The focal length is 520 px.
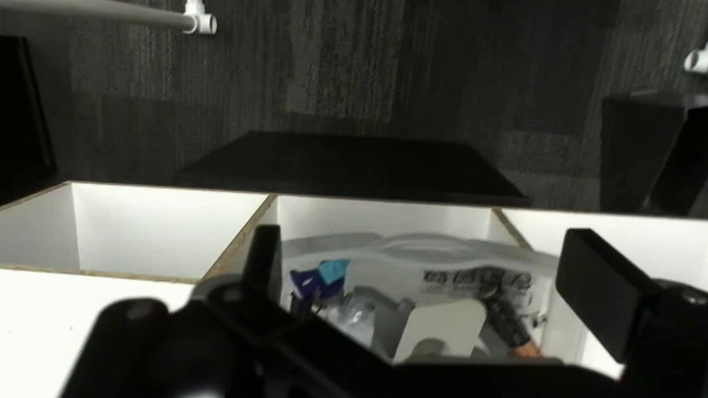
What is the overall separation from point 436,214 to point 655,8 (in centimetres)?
74.0

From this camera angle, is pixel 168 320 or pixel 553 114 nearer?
pixel 168 320

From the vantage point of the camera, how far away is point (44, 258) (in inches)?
25.54

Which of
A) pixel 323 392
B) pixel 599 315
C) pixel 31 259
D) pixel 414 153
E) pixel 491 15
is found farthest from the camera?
pixel 491 15

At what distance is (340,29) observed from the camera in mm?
1111

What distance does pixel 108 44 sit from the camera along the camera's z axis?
3.746 feet

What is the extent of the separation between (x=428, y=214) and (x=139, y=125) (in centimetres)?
79.9

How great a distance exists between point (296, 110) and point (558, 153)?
0.585 m

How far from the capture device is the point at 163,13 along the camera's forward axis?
944 mm

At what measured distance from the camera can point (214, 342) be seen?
0.357 feet

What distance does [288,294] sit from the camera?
28.4cm

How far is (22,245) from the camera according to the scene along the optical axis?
0.607 meters

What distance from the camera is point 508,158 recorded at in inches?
46.05

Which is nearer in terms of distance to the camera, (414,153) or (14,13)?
(414,153)

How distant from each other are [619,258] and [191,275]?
67.8 cm

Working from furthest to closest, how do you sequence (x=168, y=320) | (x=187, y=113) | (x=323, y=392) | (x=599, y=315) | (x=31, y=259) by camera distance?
(x=187, y=113) > (x=31, y=259) > (x=599, y=315) > (x=168, y=320) > (x=323, y=392)

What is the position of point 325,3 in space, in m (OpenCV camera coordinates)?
(-0.062, -0.414, 1.099)

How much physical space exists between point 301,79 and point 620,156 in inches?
26.73

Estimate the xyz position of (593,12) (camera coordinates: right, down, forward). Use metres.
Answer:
(0.484, -0.379, 1.085)

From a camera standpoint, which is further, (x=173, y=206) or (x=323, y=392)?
(x=173, y=206)

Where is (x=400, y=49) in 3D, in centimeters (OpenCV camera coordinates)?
(9.8, -32.0, 111.8)

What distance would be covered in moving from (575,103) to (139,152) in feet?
3.244

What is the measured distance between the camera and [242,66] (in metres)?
1.141
